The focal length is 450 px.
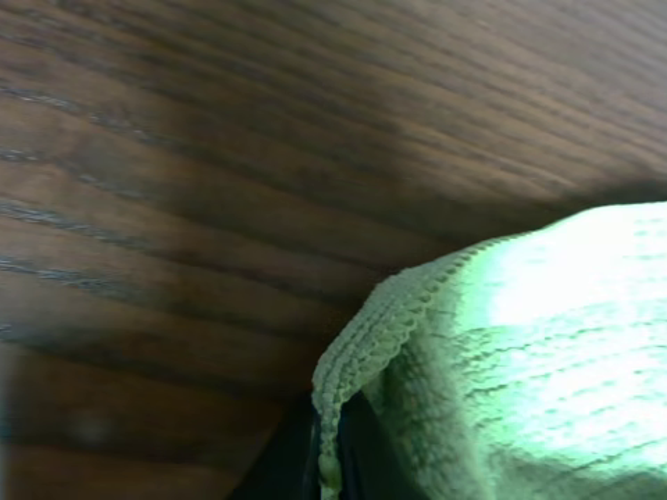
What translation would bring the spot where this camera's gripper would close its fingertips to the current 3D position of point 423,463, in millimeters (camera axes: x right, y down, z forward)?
(23, 16, 10)

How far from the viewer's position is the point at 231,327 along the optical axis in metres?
0.095

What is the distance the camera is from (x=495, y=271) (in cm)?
11.5

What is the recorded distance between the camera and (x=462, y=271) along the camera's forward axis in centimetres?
10.9

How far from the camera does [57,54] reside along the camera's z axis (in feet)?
0.283

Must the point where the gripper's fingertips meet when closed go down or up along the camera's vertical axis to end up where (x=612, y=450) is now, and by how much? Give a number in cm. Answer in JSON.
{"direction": "down", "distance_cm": 2.4}

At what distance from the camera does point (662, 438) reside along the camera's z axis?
13.7 cm

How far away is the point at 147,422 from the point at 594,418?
118mm

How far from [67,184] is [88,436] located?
0.048m

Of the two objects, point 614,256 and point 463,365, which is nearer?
point 463,365

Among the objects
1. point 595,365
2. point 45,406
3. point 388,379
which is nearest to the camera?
point 45,406

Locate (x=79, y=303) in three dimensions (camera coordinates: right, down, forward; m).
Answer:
(-0.048, 0.010, 0.084)

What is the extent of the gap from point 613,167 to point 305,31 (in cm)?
11.1

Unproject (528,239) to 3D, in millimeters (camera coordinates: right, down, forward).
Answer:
(52, -3, 122)

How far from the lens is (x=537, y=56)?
0.140 meters

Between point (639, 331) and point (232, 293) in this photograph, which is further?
point (639, 331)

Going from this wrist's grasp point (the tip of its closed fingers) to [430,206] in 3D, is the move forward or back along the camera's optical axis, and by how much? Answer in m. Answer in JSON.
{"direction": "forward", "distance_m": 0.023}

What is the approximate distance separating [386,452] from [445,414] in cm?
4.4

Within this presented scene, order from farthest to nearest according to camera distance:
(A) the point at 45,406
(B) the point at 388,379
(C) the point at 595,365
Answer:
(C) the point at 595,365
(B) the point at 388,379
(A) the point at 45,406

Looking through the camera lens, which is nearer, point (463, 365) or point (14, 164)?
point (14, 164)

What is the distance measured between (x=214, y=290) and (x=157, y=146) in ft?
0.105

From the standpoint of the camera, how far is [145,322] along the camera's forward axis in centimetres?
8.8

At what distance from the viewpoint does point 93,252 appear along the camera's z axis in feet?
0.281

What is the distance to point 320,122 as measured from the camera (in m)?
0.108

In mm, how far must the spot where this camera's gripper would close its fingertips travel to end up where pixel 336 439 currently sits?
20

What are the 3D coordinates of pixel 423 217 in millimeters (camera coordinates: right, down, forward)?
(23, -8, 117)

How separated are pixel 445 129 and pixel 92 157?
0.087 metres
